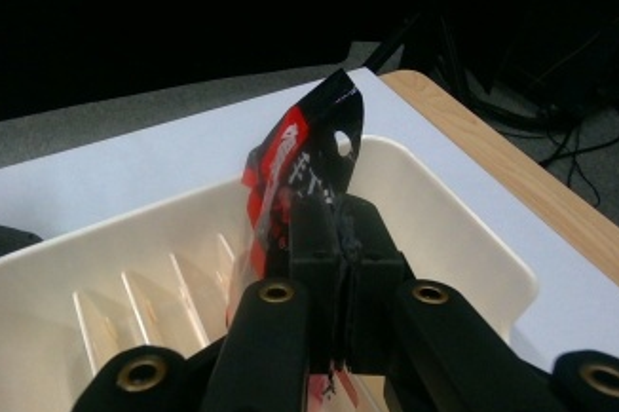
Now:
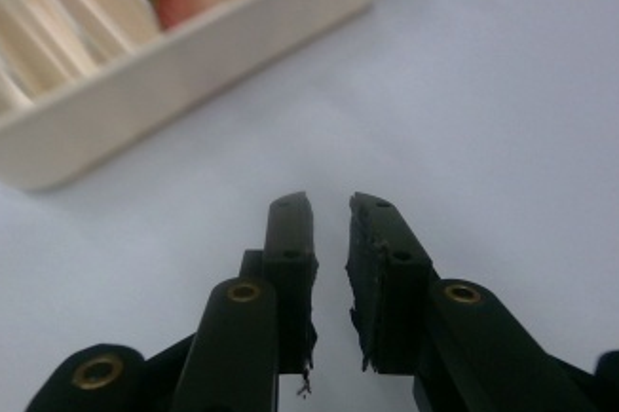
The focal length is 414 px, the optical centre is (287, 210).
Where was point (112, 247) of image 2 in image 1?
out of view
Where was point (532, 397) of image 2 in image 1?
on the gripper
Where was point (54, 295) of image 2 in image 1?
out of view
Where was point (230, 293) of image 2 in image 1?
on the gripper
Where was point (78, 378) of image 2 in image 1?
on the gripper
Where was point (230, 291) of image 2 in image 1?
on the gripper
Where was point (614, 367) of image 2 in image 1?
on the gripper
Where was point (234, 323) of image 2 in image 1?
on the gripper
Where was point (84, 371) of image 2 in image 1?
on the gripper
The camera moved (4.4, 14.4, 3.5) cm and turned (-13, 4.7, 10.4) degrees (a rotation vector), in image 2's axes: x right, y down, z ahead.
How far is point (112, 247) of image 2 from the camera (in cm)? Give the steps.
Same point in image 1: out of view, so can't triangulate
Depth by eye ≈ 16.6 cm
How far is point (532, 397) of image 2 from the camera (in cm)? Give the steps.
Same point in image 1: it moves with the camera, so can't triangulate
Depth by eye ≈ 5.1 cm
